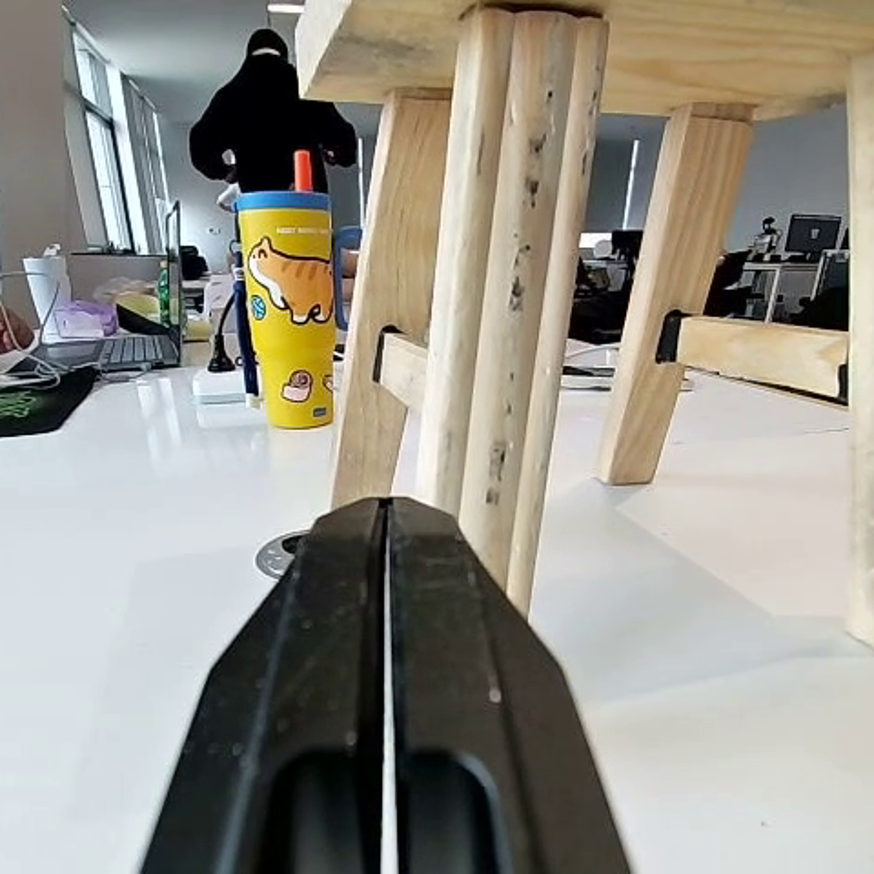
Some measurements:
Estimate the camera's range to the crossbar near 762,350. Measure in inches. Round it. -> I'd estimate 10 inches.
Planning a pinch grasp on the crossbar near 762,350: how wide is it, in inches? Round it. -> Roughly 1 inch.
